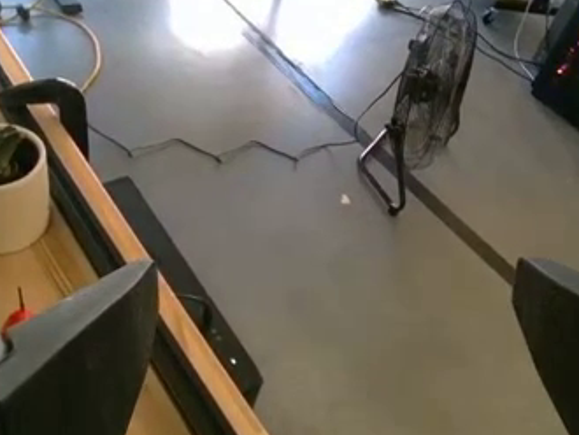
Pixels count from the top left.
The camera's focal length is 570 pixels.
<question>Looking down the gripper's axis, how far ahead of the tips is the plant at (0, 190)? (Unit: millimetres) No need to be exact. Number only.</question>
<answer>283</answer>
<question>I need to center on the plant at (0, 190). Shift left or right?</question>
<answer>left</answer>
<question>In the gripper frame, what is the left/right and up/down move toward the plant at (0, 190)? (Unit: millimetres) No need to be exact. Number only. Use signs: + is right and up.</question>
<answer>-222, -94</answer>
